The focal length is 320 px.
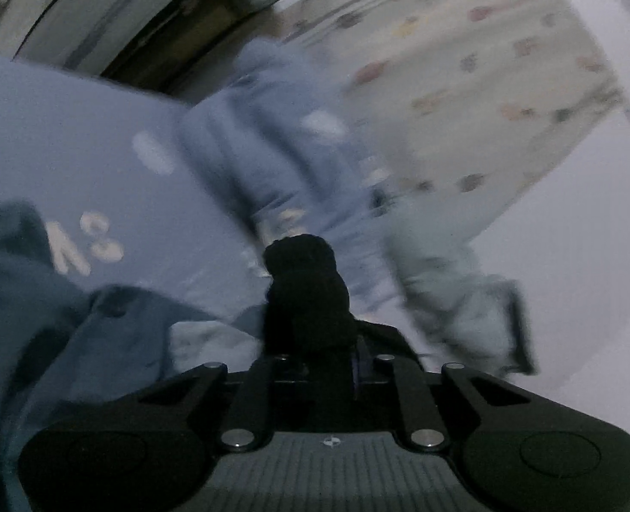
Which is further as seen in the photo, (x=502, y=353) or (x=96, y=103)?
(x=502, y=353)

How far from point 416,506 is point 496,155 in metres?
1.343

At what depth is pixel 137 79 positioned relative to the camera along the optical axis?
83.9cm

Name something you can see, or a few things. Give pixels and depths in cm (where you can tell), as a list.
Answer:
- pale green cloth (452, 275): 74.8 cm
- blue printed bed sheet (66, 147)
- crumpled dark blue garment (45, 318)
- rolled blue duvet (280, 125): 62.5 cm

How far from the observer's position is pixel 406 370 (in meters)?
0.085

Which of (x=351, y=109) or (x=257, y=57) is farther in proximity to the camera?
(x=351, y=109)

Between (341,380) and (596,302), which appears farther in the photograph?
(596,302)

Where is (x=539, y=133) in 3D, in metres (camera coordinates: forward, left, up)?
(1.036, -0.950, 0.536)

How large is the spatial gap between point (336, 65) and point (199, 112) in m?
0.671

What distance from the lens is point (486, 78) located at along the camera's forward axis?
101.2 cm

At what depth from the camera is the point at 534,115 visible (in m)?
1.021

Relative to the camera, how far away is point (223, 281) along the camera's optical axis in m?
0.459

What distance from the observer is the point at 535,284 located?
115.7cm

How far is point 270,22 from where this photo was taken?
102.7cm

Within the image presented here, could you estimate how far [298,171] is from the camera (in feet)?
2.030

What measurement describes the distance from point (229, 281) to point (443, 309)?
519mm

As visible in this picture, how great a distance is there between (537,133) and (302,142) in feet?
3.588

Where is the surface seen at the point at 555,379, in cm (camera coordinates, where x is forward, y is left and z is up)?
(124.5, -127.7, -65.5)
